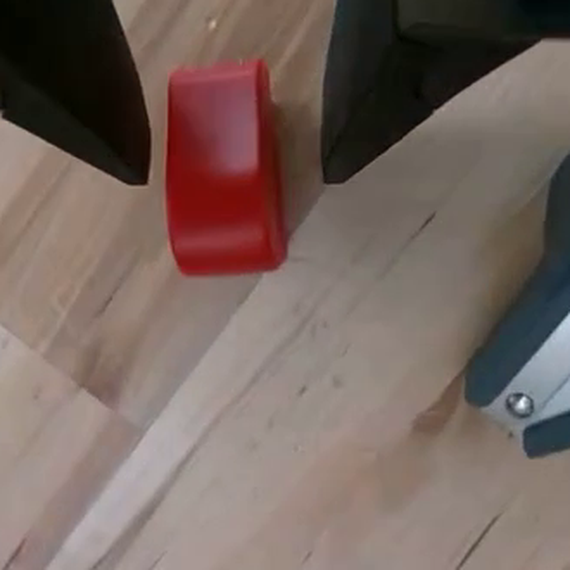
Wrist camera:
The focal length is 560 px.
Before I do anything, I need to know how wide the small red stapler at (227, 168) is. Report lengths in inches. The small red stapler at (227, 168) is approximately 0.8 in in width.
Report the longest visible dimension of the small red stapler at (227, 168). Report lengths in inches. Along its longest axis, the small red stapler at (227, 168) measures 1.5 in.
